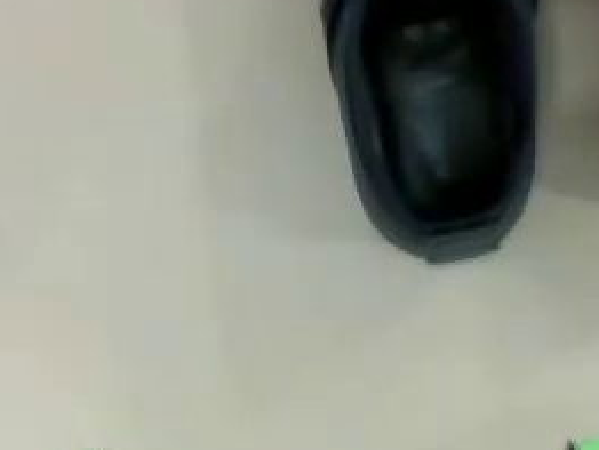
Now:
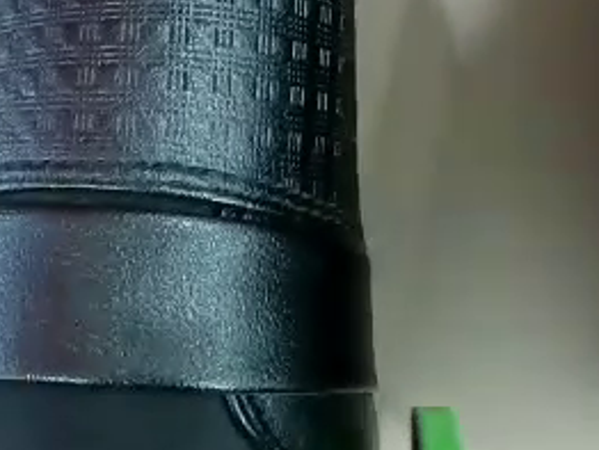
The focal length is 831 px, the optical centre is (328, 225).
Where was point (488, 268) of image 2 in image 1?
[566, 66]
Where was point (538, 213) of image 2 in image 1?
[589, 34]
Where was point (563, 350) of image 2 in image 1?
out of view
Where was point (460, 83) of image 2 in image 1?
out of view
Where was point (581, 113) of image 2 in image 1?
out of view
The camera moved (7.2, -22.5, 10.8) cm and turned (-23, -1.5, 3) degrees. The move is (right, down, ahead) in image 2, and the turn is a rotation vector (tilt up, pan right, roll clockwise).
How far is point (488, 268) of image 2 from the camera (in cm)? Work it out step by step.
In image 1: (566, 66)
Lens distortion: too large to triangulate
Depth: about 19.5 cm
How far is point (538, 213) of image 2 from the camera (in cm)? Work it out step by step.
In image 1: (589, 34)
Lens distortion: too large to triangulate
Depth: about 18.6 cm
